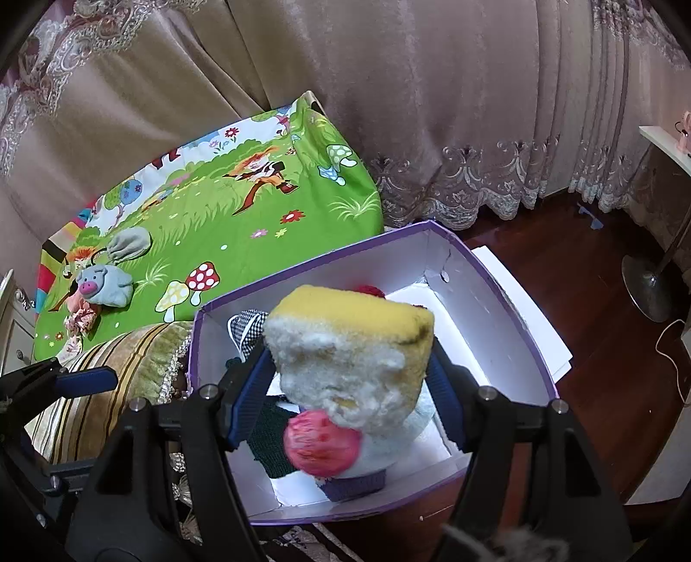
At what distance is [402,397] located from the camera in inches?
3.54

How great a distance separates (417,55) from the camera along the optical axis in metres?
0.513

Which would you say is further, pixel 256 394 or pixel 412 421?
pixel 412 421

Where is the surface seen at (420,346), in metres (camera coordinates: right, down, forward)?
(0.025, 0.027, 0.088)

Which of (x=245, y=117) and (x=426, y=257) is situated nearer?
(x=426, y=257)

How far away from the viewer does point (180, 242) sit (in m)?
0.384

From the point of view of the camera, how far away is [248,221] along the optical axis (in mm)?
377

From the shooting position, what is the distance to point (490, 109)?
2.025ft

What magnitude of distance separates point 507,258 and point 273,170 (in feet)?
3.296

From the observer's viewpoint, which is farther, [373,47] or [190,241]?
[373,47]

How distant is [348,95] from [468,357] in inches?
26.02

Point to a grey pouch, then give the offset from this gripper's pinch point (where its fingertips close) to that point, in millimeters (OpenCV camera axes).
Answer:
[130, 244], offset (-432, -84, 261)

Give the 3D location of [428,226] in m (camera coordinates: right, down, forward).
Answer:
(0.091, -0.049, 0.296)

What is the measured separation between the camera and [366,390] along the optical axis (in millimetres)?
89

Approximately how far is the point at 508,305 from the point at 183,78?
825mm

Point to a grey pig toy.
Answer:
(106,283)

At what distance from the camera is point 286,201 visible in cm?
39.3

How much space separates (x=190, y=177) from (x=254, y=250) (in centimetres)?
45.9

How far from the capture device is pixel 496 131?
2.238 feet

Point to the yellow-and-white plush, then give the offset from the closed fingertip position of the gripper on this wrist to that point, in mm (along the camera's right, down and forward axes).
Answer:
[350, 346], offset (-1, -11, -45)
